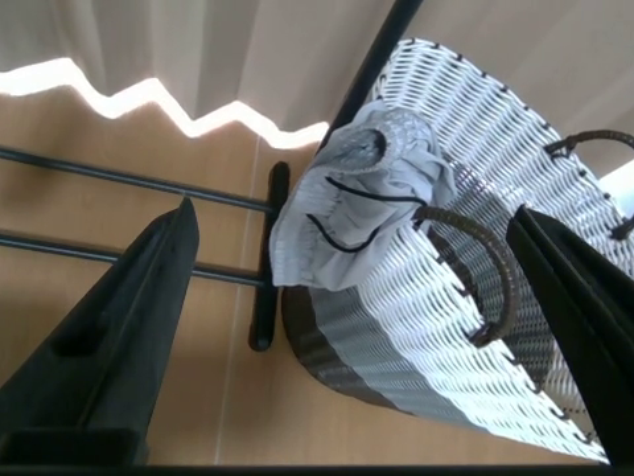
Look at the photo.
Judging by depth only, is the point at x=548, y=381 nearer to the viewer than the point at x=247, y=436?
yes
Judging by depth only, is the point at x=443, y=113 nearer to the viewer than the point at x=352, y=242?
no
Judging by depth only, is the point at x=19, y=155 nearer to the viewer than the point at x=287, y=152?
yes
please estimate depth for the point at x=577, y=72
32.4 inches
The point at x=352, y=242 to the point at x=548, y=381, how far?
14.8 inches
